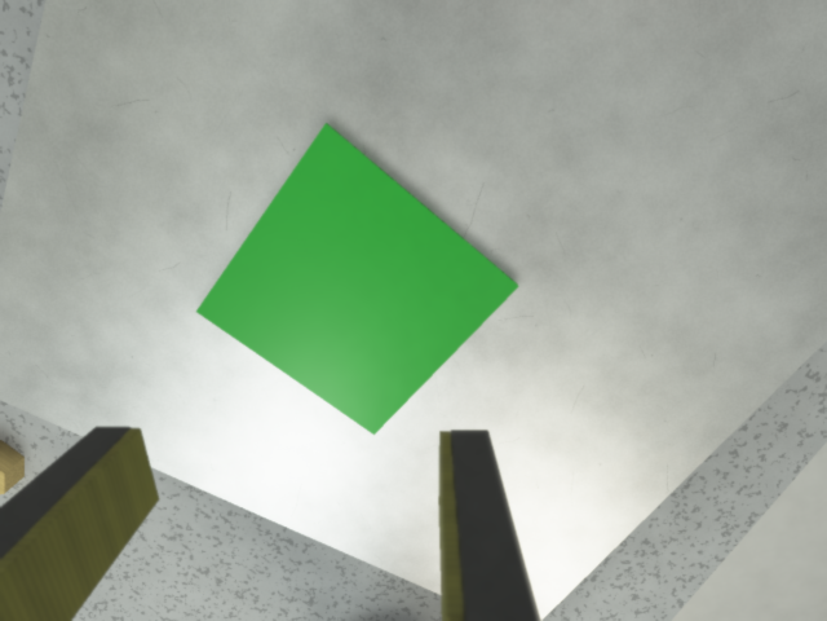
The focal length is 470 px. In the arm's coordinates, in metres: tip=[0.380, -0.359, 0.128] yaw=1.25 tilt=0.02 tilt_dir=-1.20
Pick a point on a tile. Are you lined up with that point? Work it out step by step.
Tile: at (354, 285)
Going straight down, the gripper lands at: (368, 285)
Error right in the image ≈ -0.006 m
Error up in the image ≈ 0.000 m
Image right, in the arm's axes = (cos(yaw), sin(yaw)) = (cos(1.25), sin(1.25)) = (0.315, 0.949)
Image up, in the arm's axes = (-sin(yaw), cos(yaw)) = (-0.949, 0.315)
Move = error right · image right + error up · image up = -0.006 · (0.315, 0.949) + 0.000 · (-0.949, 0.315) = (-0.002, -0.006) m
Goal = tip + move = (0.380, -0.359) + (-0.002, -0.006) = (0.378, -0.365) m
Length of the move = √((-0.002)² + (-0.006)²) = 0.006 m
Lined up (within 0.02 m)? 0.006 < 0.02, so yes
